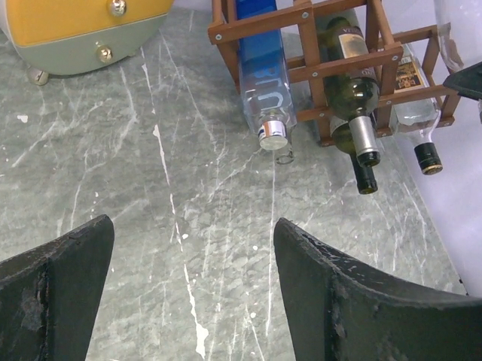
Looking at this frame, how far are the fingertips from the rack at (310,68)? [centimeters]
38.7

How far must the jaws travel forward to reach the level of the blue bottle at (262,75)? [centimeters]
27.3

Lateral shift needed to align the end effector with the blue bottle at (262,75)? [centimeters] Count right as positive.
7.2

